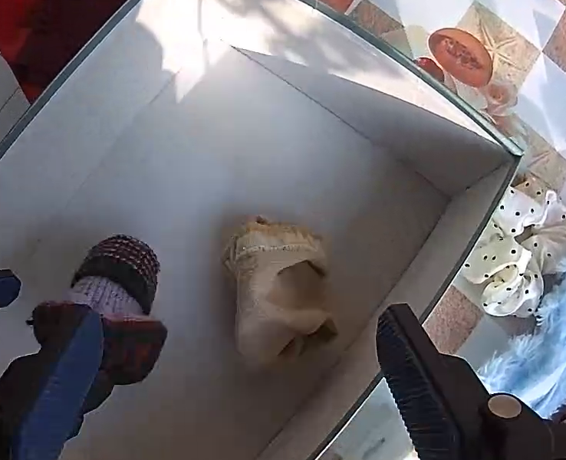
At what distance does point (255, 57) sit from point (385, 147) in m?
0.105

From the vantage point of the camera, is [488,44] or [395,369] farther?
[488,44]

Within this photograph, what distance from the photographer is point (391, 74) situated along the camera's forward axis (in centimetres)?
22.3

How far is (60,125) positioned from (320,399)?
205 mm

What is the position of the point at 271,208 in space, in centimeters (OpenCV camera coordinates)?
(-0.7, -1.3, 29.3)

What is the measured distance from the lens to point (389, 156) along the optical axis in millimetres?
296

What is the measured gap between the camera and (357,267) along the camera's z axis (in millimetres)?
288

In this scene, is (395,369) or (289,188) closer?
(395,369)

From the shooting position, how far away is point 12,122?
89.3 centimetres

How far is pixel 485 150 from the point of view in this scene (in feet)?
0.715

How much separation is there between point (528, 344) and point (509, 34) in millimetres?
226

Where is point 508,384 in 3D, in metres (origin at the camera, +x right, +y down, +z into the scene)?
(0.129, 0.089, 0.238)

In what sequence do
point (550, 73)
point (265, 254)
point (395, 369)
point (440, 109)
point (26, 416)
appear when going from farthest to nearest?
1. point (550, 73)
2. point (265, 254)
3. point (440, 109)
4. point (395, 369)
5. point (26, 416)

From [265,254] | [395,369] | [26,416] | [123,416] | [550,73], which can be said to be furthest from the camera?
[550,73]

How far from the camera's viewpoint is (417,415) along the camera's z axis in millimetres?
91

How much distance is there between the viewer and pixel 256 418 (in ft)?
0.903

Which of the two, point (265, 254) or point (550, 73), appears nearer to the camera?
point (265, 254)

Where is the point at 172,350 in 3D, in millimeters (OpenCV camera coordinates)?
(-67, 76, 281)

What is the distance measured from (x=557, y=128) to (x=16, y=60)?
676 millimetres

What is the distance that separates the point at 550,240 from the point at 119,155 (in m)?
0.287

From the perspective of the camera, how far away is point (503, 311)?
26.7 cm

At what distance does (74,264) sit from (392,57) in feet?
0.752

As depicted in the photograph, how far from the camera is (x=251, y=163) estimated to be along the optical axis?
0.973ft
